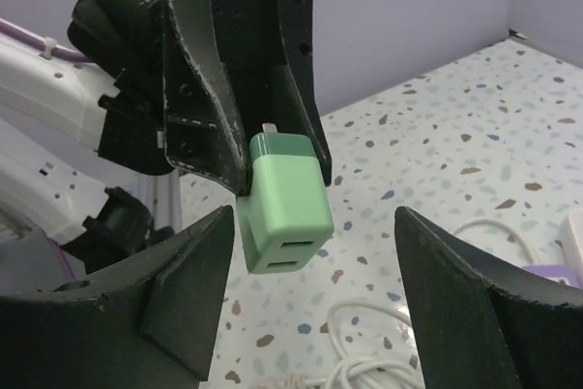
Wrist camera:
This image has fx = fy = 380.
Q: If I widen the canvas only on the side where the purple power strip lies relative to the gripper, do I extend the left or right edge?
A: right
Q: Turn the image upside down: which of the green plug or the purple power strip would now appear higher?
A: the purple power strip
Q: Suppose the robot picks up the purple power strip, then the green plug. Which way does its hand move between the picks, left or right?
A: left
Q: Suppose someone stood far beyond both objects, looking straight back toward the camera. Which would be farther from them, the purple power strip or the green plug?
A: the green plug
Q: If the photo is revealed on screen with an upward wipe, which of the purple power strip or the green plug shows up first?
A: the purple power strip
